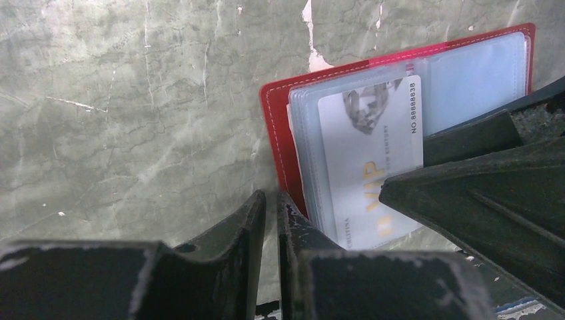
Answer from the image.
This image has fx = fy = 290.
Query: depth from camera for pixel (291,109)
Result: 13.4 centimetres
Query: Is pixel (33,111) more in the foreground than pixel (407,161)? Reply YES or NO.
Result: YES
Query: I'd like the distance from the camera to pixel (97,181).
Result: 12.9 centimetres
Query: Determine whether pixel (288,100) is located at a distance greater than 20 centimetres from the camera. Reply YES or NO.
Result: NO
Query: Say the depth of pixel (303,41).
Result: 13.4 centimetres
